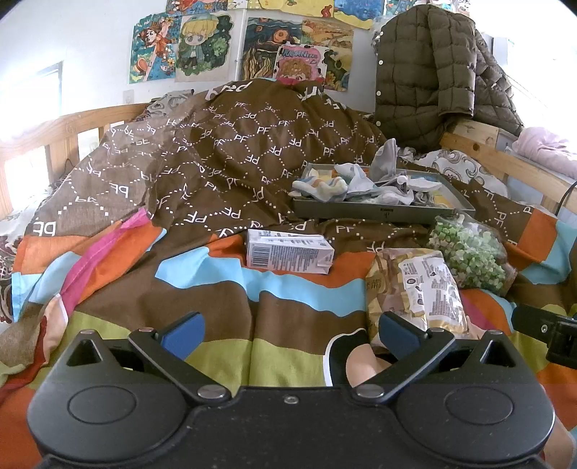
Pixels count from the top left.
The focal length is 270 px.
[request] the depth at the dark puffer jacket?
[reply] Along the camera's viewing axis, the dark puffer jacket is 73.2 centimeters out.
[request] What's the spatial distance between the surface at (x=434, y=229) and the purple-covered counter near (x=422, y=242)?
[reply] There isn't a purple-covered counter in this view.
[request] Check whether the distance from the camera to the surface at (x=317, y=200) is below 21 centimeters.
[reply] No
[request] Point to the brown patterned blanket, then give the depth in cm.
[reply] (x=234, y=144), 62.4 centimeters
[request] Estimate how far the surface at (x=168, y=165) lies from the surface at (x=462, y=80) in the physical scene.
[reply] Taking depth into account, the surface at (x=462, y=80) and the surface at (x=168, y=165) are 87.6 centimeters apart.
